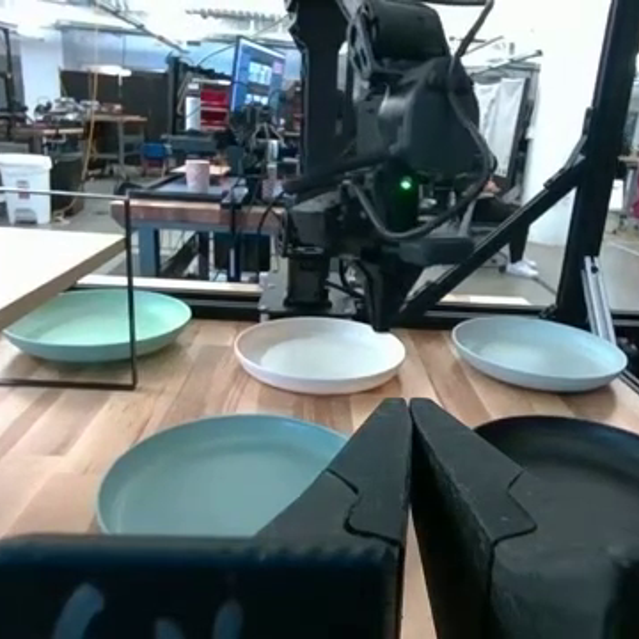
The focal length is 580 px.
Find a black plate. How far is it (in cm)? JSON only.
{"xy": [627, 490], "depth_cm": 43.6}
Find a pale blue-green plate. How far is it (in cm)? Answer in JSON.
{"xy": [75, 331], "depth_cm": 65.7}
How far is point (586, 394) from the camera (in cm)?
60.6
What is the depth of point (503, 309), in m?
0.846
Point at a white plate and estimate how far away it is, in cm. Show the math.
Location: (315, 355)
Endpoints: (236, 356), (403, 356)
Size in the image = 403 − 236 = 167 px
Actual size ≈ 18.0 cm
Distance = focal length × actual size / size in the image = 580 × 18.0 / 167 = 62.5 cm
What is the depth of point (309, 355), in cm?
66.0
